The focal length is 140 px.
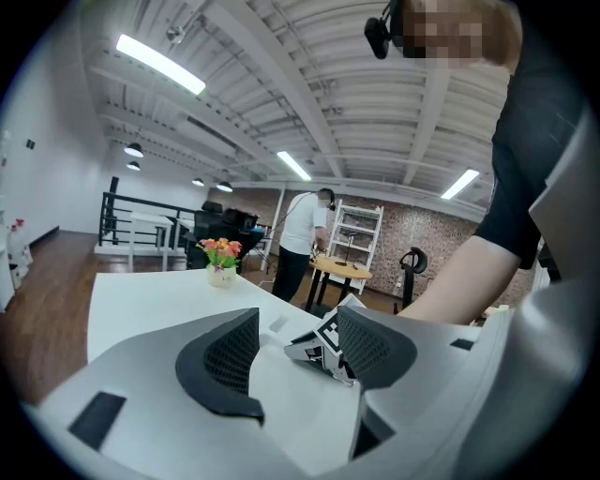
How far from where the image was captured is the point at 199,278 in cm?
52.6

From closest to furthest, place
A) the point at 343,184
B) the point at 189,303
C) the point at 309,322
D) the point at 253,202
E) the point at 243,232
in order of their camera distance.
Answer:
1. the point at 189,303
2. the point at 309,322
3. the point at 243,232
4. the point at 343,184
5. the point at 253,202

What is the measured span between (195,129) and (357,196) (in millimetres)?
4242

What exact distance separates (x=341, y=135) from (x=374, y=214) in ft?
5.982

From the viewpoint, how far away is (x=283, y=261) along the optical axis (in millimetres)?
1410

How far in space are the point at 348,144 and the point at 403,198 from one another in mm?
2013

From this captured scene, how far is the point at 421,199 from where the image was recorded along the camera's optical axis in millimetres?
2923

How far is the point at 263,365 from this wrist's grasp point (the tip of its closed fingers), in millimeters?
303

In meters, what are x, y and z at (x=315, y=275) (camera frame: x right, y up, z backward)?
(0.193, -0.456, -1.738)

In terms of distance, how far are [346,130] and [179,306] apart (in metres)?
3.032

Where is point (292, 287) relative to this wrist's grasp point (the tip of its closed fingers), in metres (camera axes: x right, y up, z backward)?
(-0.090, -0.441, -1.287)

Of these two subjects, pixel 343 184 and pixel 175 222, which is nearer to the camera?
pixel 175 222

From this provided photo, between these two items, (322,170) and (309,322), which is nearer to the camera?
(309,322)

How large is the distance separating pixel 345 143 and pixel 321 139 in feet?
2.579

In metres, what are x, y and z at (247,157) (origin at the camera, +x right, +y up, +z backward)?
(-1.600, 2.480, -3.780)

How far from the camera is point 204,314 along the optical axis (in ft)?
1.150

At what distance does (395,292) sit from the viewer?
10.103ft

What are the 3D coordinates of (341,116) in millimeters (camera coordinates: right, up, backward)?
(663, 1951, -1791)

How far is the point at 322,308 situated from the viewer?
2.003m

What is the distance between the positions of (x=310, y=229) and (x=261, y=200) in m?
4.258

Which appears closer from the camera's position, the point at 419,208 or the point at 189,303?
the point at 189,303

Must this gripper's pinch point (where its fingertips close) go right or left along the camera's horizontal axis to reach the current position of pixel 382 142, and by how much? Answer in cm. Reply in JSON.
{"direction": "right", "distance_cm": 150.7}

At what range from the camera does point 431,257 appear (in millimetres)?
2781

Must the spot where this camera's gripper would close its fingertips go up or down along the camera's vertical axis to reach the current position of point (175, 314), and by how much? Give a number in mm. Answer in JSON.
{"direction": "down", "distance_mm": 165}

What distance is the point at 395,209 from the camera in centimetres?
322.6

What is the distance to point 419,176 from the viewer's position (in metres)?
2.598

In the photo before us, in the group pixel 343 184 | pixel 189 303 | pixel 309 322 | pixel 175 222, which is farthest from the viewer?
pixel 343 184
